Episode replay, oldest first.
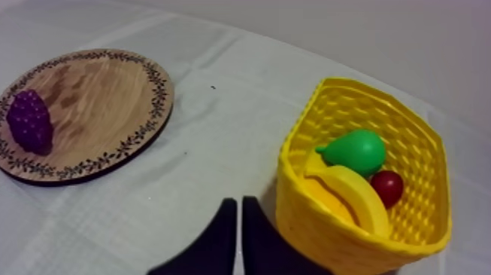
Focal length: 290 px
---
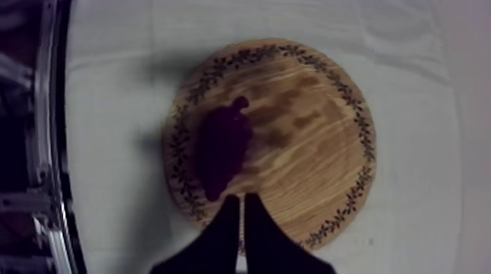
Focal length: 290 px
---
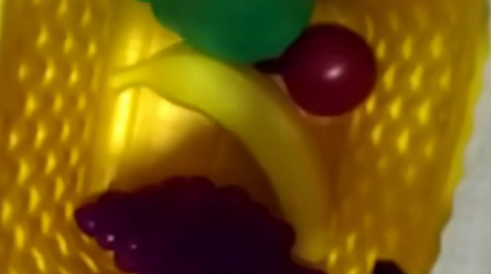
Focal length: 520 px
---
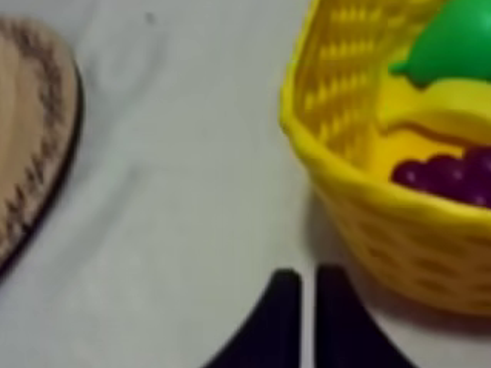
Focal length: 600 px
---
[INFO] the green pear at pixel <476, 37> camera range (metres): 0.30
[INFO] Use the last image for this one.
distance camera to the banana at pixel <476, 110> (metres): 0.30
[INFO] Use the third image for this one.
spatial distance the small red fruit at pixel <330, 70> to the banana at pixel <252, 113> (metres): 0.04
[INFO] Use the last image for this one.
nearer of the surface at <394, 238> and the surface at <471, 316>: surface at <394, 238>
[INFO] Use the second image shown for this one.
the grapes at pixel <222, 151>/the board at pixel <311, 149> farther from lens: board
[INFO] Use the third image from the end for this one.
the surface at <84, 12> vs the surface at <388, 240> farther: surface at <388, 240>
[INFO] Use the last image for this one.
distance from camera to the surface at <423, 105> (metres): 0.32
